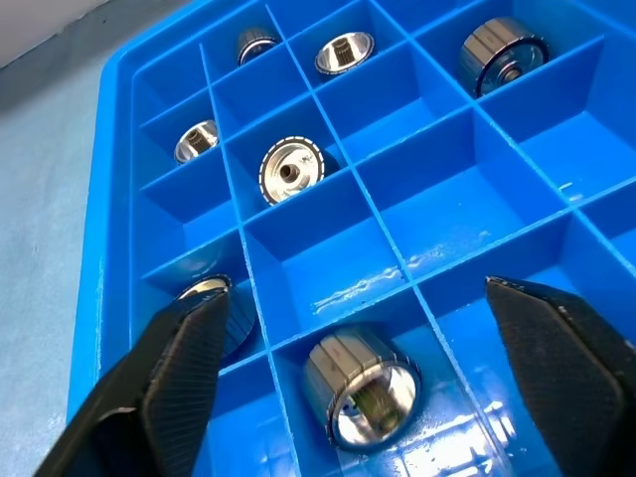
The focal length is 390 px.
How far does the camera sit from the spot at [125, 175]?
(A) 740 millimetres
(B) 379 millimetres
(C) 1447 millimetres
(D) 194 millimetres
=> D
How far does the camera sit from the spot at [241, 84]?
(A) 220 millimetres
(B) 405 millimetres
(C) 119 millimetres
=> A
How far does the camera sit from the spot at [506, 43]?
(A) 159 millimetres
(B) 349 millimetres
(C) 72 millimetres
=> A
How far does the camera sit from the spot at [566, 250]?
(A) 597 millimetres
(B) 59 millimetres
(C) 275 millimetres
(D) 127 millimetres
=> D
